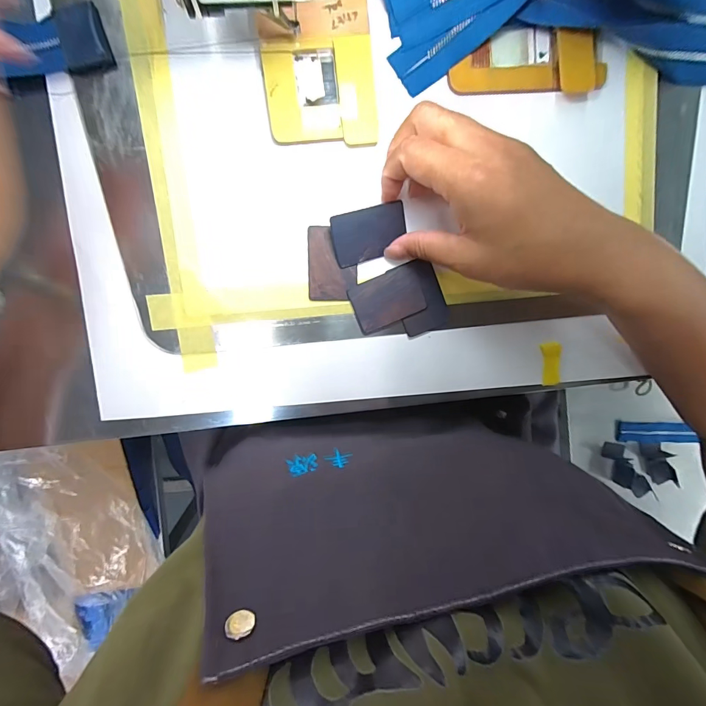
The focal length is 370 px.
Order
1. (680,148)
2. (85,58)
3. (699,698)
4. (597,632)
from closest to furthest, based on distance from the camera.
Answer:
(699,698)
(597,632)
(85,58)
(680,148)

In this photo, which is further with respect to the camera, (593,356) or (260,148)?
(593,356)

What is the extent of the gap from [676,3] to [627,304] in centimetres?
22.8

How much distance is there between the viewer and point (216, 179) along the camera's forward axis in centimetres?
24.8

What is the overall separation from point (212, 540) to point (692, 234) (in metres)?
0.396

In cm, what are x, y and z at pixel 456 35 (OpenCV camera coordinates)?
(6.8, -21.0, 24.6)

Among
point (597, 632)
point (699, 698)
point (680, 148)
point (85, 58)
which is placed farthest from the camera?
point (680, 148)

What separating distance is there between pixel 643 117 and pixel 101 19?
37.2cm

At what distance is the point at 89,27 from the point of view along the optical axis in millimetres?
227

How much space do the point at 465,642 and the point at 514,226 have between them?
19.4 cm

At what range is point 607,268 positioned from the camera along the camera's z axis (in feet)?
0.637

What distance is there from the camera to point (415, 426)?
0.908 ft

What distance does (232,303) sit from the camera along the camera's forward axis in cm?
26.1

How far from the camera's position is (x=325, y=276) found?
264mm

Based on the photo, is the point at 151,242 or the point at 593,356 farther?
the point at 593,356

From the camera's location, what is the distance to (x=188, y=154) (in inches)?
9.63

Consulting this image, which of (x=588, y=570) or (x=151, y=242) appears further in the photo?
(x=151, y=242)

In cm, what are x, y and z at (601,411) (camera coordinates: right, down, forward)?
(40.0, 9.4, 59.6)

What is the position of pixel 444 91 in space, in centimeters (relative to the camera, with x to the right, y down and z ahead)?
(6.3, -18.1, 25.7)

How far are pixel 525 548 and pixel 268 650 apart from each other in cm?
12.0

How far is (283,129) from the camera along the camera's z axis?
0.246m

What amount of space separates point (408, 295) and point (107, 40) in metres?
0.249

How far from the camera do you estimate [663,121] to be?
276mm
